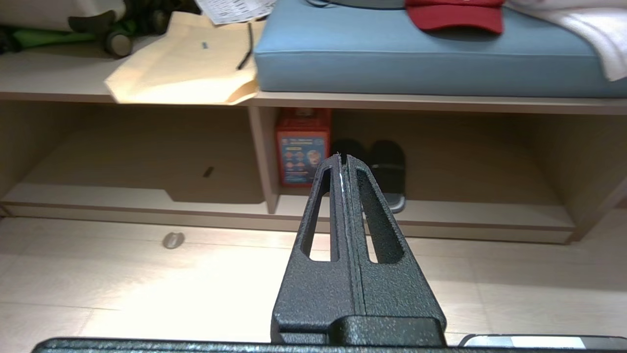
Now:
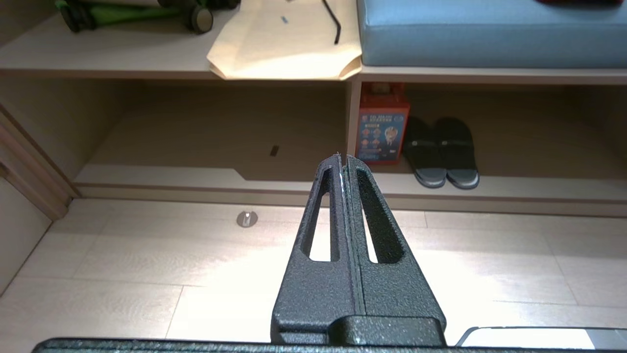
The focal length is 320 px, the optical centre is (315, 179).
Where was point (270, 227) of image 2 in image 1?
[194, 249]
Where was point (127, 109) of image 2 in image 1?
[73, 129]
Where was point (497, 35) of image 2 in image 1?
[382, 62]
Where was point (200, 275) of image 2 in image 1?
[113, 298]
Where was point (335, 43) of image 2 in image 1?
[237, 69]
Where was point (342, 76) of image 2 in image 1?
[231, 101]
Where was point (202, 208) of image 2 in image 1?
[130, 229]
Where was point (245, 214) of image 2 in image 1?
[172, 235]
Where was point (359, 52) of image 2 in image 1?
[251, 78]
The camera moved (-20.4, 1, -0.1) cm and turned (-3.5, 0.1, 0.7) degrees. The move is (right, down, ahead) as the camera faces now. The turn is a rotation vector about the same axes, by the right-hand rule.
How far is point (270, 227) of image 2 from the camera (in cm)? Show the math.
Match in image 1: (194, 249)
Lens distortion: small
Without the rotation = (194, 249) rotated by (3.5, -0.1, -0.7) degrees = (195, 230)
Shift in x = 195 - 270 = -75 px
Pixels from centre = 195 - 315 = -120 px
Depth = (focal length · move right - pixels from centre · move ahead) / shift = (320 · (-20.4) - (-120) · (-0.1)) / (-75) = (-6528 - 12) / (-75) = -6540 / (-75) = 87.2 cm
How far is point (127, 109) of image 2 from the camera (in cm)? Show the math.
Match in image 1: (73, 129)
Lens distortion: small
Without the rotation = (73, 129) rotated by (3.5, -0.1, -0.7) degrees = (69, 112)
Shift in x = 69 - 127 = -58 px
Pixels from centre = 69 - 315 = -246 px
Depth = (focal length · move right - pixels from centre · move ahead) / shift = (320 · (-20.4) - (-246) · (-0.1)) / (-58) = (-6528 - 24.6) / (-58) = -6552.6 / (-58) = 113.0 cm
